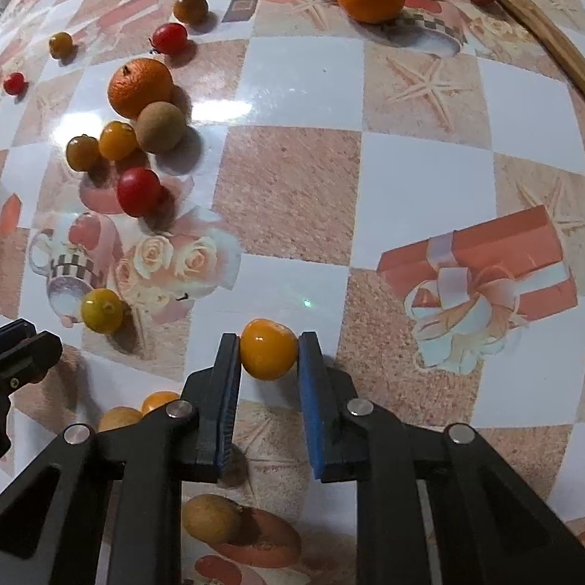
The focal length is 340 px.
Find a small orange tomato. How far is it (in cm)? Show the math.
Location: (269, 349)
Edge pixels: (268, 319), (268, 381)
Size in the image = 381 − 319 = 62 px
Physical size ≈ 2.2 cm
Depth = focal length × physical size ÷ size in the image = 340 × 2.2 ÷ 62 = 12.1 cm
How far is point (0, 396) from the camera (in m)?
0.10
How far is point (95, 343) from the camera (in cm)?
16.1
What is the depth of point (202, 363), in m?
0.15
